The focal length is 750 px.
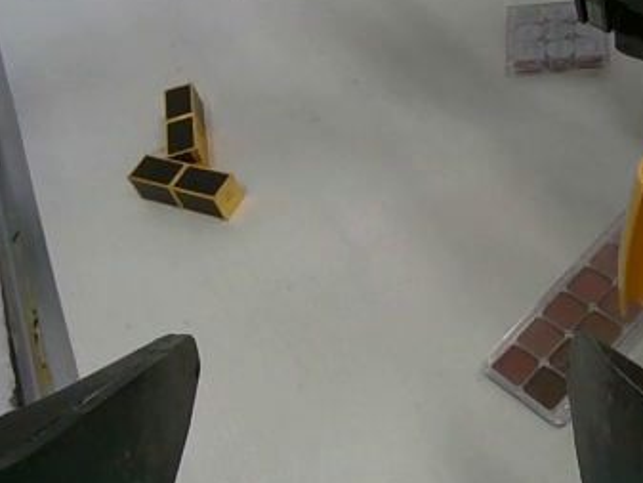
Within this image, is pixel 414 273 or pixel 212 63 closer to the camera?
pixel 414 273

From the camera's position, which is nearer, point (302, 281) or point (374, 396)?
point (374, 396)

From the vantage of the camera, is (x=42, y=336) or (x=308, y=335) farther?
(x=42, y=336)

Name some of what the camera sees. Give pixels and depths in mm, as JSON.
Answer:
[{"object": "grey palette", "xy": [560, 37], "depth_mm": 511}]

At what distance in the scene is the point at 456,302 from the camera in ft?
1.359

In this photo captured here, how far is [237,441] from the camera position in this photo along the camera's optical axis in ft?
1.311

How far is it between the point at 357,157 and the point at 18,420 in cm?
41.6

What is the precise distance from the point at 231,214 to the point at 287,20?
0.676 feet

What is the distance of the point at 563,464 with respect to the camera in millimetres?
341

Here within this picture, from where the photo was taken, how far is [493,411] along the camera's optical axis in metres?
0.369

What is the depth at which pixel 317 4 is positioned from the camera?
2.055 ft

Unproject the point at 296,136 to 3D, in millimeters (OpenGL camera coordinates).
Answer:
(-16, 73, -534)

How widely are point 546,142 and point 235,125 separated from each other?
225 mm

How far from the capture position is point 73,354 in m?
0.471

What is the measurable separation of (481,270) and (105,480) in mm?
336

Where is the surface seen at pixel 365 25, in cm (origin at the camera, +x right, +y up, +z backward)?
(3.6, 16.9, -59.3)

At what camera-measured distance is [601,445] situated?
0.392 feet

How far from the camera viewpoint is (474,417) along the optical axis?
14.55 inches
